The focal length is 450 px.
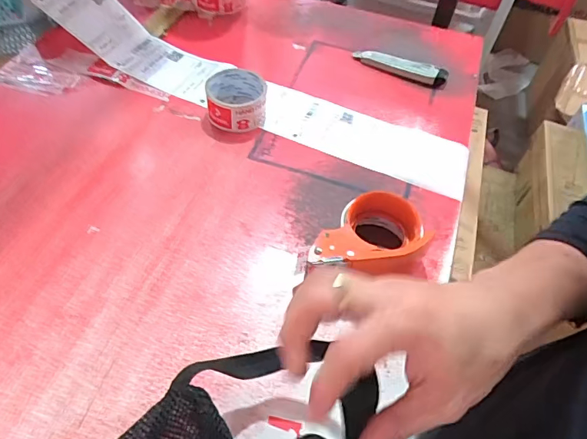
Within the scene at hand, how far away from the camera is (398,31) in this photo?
2.665 feet

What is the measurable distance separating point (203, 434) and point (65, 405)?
16.2 centimetres

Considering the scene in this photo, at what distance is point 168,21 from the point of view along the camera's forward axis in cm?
78.4

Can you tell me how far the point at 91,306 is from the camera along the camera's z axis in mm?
469

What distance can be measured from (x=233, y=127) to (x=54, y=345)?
34.5 cm

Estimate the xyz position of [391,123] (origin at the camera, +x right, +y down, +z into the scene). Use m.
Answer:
(0.147, -0.145, 0.679)

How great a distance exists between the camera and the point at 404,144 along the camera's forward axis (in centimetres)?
67.2

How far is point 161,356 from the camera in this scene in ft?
1.45

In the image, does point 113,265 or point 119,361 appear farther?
point 113,265

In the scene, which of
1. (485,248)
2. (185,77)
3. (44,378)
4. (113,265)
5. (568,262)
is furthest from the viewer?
(485,248)

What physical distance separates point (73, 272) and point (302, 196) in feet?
0.91

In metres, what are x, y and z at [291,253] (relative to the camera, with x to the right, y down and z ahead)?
(-0.002, 0.039, 0.521)

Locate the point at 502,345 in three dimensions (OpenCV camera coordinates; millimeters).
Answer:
(110, 67, 239)

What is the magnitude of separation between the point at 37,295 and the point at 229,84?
0.38 meters

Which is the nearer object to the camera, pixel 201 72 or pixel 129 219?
pixel 129 219

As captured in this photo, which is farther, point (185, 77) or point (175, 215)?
point (185, 77)

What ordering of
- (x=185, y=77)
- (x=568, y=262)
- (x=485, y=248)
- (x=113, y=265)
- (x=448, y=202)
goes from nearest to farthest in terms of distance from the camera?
(x=568, y=262), (x=113, y=265), (x=448, y=202), (x=185, y=77), (x=485, y=248)

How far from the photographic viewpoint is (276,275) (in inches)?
19.87

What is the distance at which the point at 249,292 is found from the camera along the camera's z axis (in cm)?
49.2

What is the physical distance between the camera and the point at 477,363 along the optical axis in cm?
23.1

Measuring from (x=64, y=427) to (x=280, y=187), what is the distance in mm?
342

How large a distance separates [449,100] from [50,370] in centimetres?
64.1

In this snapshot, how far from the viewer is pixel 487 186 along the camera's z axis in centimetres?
110.2
